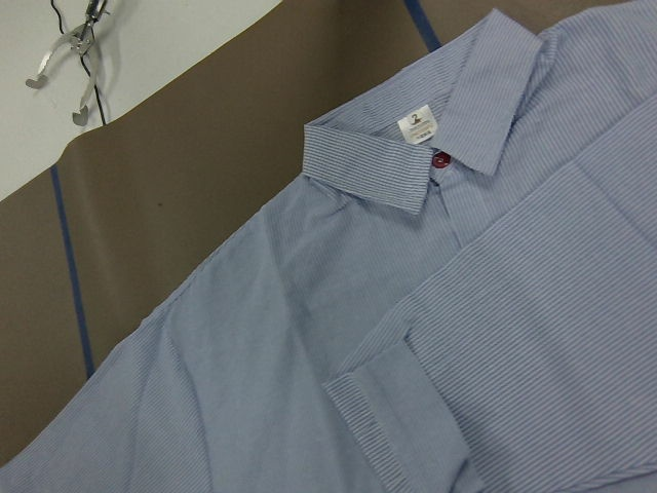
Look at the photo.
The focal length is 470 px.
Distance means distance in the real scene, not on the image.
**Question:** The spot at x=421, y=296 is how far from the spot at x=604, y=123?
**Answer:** 16.4 cm.

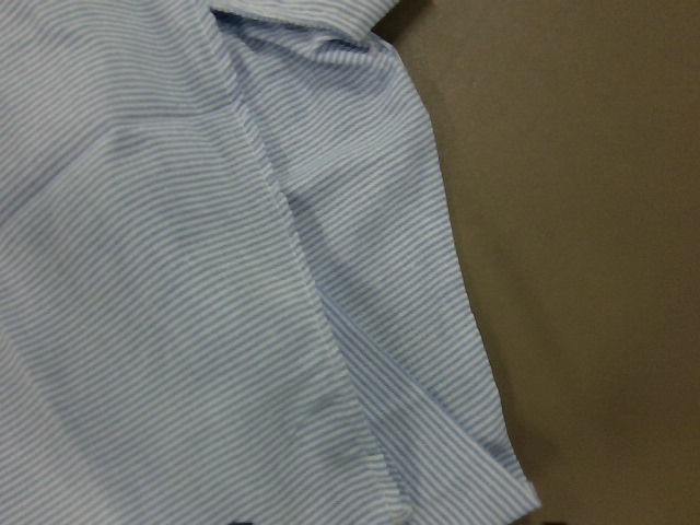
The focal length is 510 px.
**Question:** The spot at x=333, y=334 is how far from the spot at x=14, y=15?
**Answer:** 15.9 cm.

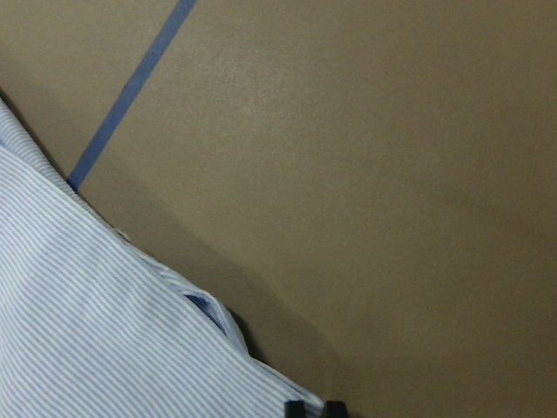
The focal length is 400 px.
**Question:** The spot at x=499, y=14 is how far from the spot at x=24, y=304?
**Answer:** 24.8 cm.

